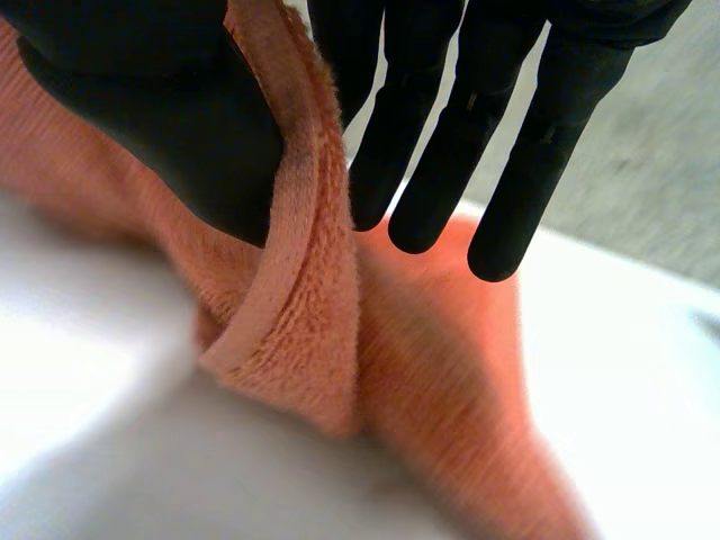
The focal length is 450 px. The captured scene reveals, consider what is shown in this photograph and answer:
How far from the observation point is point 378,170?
0.140 m

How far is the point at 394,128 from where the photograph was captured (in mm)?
137
